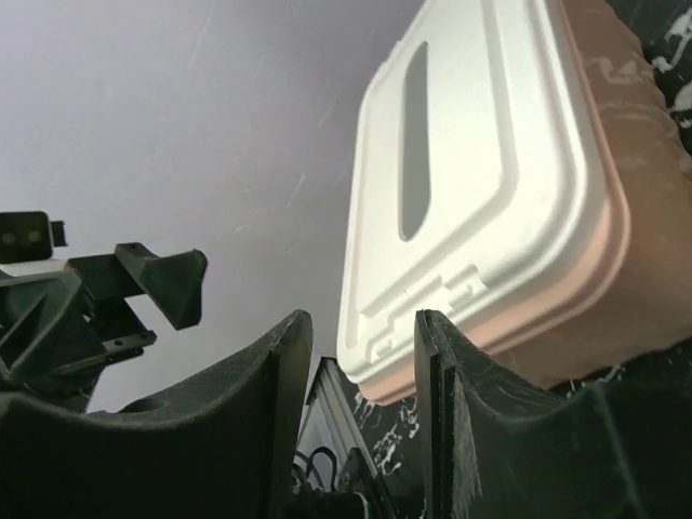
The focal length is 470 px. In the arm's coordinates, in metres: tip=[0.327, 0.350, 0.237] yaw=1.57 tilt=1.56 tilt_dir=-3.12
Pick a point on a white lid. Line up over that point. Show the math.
White lid: at (500, 173)
Spot straight below the gripper: (520, 358)
Error right in the image ≈ 0.016 m (as if seen from straight overhead; perspective puts the point's pixel left of the landing spot)
Error up in the image ≈ 0.084 m
Image right, in the arm's axes = (cos(yaw), sin(yaw)) = (cos(1.57), sin(1.57)) = (0.001, 1.000)
Image up, in the arm's axes = (-sin(yaw), cos(yaw)) = (-1.000, 0.001)
Move = error right · image right + error up · image up = 0.016 · (0.001, 1.000) + 0.084 · (-1.000, 0.001) = (-0.084, 0.016) m
Goal = tip + move = (0.327, 0.350) + (-0.084, 0.016) = (0.243, 0.366) m
Distance to move = √((-0.084)² + 0.016²) = 0.086 m
Lined up before moving (within 0.02 m)? 0.086 ≥ 0.02, so no
